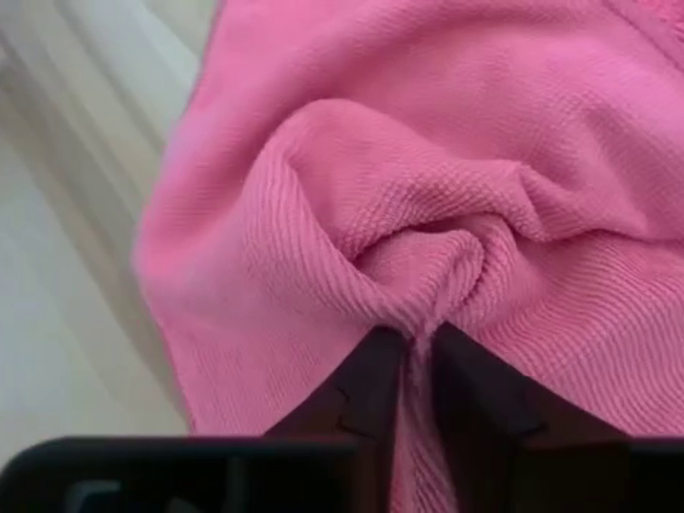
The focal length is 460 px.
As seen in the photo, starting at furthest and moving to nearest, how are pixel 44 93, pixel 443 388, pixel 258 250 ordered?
pixel 44 93
pixel 258 250
pixel 443 388

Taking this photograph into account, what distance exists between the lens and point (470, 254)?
0.12 m

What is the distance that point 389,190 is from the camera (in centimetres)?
11.8

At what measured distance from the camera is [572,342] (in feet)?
0.38

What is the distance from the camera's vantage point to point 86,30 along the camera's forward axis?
0.20m

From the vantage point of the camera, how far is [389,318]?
10.6 cm

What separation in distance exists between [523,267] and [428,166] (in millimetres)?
38

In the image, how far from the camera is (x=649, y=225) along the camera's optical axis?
0.399 feet

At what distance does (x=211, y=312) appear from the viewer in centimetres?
13.7

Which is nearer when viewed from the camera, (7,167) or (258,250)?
(258,250)

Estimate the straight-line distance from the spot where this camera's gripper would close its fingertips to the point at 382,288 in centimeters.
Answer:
1.5

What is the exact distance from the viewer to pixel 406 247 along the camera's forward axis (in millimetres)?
117

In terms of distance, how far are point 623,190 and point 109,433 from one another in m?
0.19

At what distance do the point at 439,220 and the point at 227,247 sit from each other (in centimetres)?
5.7

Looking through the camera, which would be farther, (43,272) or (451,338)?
(43,272)

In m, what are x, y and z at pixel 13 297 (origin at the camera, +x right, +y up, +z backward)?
(-0.131, -0.016, -0.192)

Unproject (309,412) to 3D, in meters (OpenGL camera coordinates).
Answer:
(-0.004, -0.021, -0.064)

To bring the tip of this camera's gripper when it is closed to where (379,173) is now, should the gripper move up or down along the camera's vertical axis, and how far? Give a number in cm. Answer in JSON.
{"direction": "up", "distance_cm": 4.1}

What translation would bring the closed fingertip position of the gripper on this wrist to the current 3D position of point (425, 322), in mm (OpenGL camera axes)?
(1, 4, 1)

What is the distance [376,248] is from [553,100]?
0.210ft

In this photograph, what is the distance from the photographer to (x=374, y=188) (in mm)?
119

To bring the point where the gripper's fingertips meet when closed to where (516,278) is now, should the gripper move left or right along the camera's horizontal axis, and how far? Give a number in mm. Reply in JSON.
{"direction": "right", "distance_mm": 28}

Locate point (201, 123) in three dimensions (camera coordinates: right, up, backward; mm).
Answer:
(-44, 42, -150)

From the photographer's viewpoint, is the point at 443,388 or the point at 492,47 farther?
the point at 492,47

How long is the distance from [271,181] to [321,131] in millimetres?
22

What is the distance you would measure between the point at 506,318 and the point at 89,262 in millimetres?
156

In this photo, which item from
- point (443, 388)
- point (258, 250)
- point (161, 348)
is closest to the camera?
point (443, 388)
